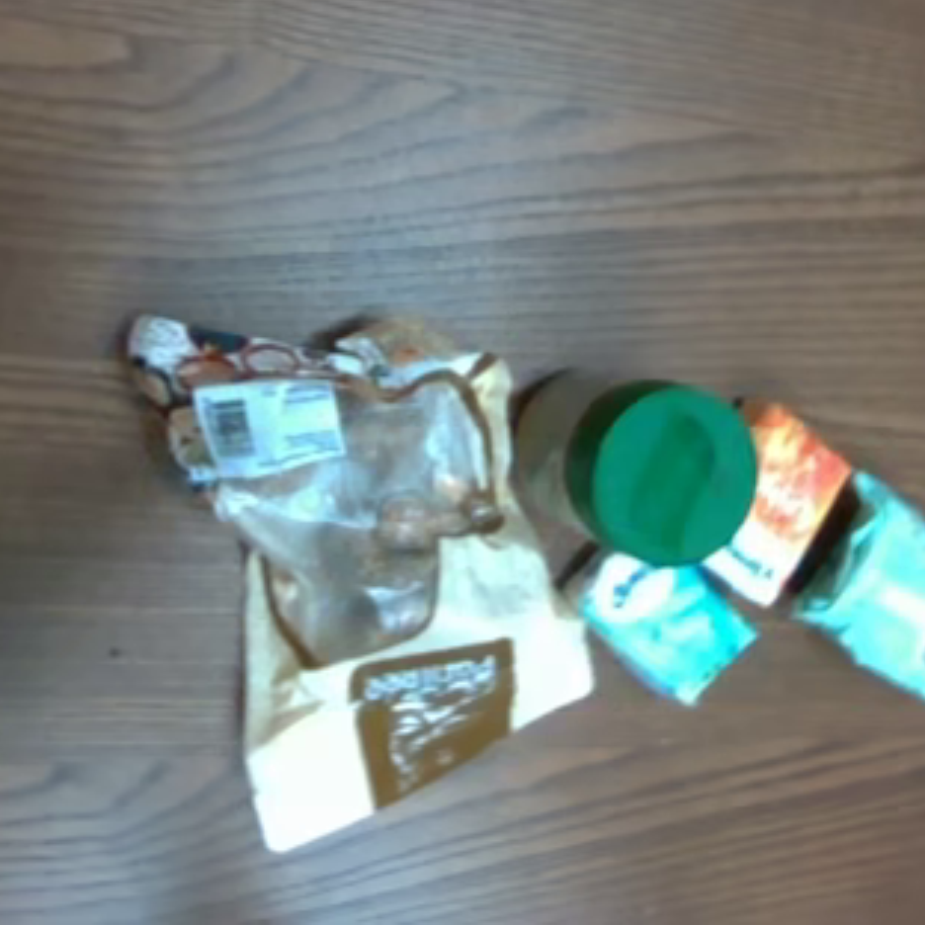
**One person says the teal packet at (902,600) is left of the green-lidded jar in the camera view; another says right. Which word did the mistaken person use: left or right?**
left

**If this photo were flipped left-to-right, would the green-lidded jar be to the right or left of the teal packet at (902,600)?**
right

